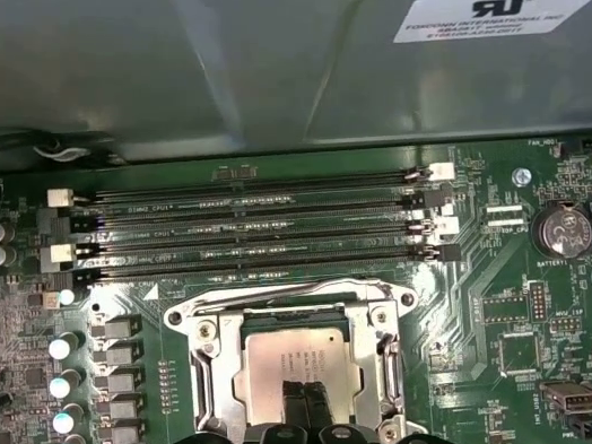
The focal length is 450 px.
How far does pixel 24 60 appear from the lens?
3.35 inches

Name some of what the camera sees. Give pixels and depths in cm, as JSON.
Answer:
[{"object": "cover", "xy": [283, 307], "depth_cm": 17.6}, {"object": "cpu", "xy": [294, 363], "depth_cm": 17.3}, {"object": "board", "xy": [503, 318], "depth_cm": 18.7}]

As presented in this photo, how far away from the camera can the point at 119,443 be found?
0.169 m

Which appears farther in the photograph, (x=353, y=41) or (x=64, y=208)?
(x=64, y=208)

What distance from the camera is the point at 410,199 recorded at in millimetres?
181

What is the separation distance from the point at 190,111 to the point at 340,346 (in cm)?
10.4

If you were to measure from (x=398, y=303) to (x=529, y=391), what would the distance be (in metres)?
0.066

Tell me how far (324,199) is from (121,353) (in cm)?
10.0

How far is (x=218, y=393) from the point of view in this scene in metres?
0.173

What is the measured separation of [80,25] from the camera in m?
0.073

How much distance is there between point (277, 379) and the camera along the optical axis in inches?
6.82

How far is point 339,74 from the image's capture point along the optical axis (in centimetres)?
10.3

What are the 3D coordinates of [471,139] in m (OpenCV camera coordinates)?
(0.074, -0.035, 0.190)

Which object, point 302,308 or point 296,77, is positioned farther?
point 302,308

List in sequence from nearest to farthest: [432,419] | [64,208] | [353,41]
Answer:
[353,41], [64,208], [432,419]

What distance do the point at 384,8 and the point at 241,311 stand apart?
0.418ft

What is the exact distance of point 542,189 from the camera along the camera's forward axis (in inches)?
7.46

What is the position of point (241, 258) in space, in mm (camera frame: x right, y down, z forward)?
(-22, 14, 179)
